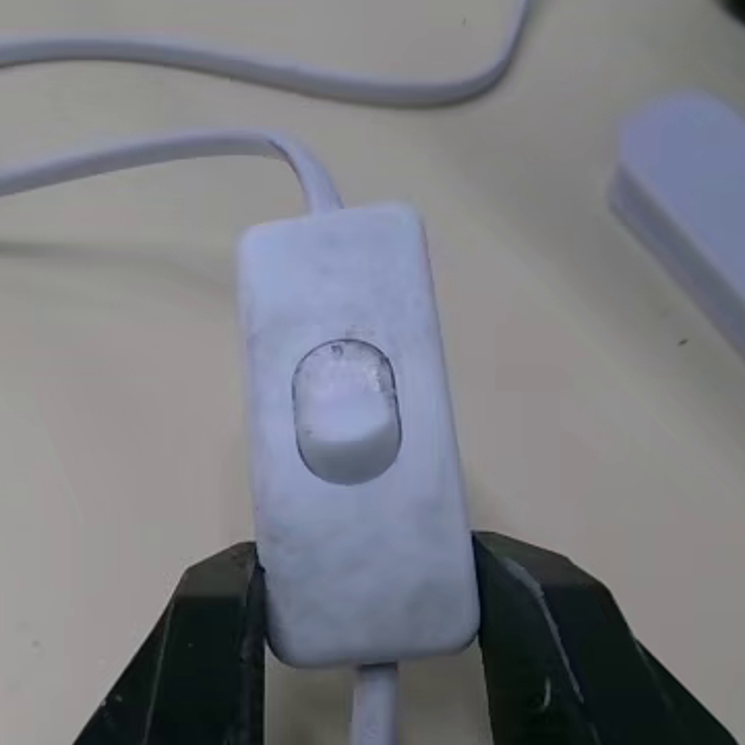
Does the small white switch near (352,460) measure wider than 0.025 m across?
no
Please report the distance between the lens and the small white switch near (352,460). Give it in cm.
Around 8.9 cm.
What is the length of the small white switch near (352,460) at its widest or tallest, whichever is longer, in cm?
Roughly 1.7 cm.
